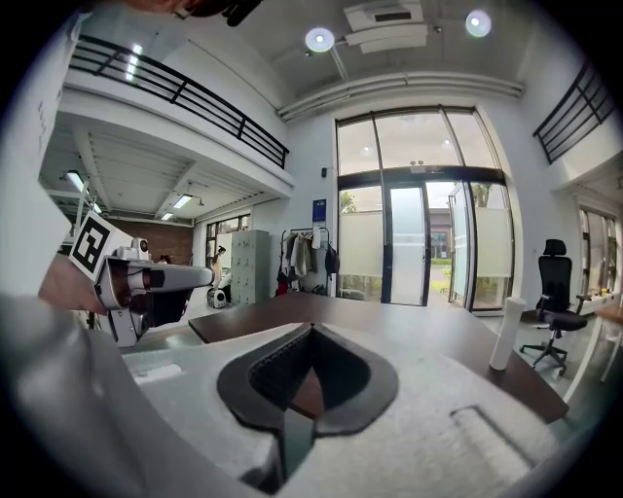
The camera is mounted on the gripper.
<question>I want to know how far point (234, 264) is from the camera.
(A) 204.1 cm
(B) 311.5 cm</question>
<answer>B</answer>
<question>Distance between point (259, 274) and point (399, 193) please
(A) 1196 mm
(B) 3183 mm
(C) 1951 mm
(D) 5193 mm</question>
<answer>B</answer>
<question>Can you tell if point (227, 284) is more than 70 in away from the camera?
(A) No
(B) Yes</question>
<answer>B</answer>
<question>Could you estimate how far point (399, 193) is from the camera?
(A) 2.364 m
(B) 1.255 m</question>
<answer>A</answer>
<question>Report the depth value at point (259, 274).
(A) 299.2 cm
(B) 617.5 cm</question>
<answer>A</answer>
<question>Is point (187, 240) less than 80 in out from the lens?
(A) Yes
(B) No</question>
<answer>B</answer>
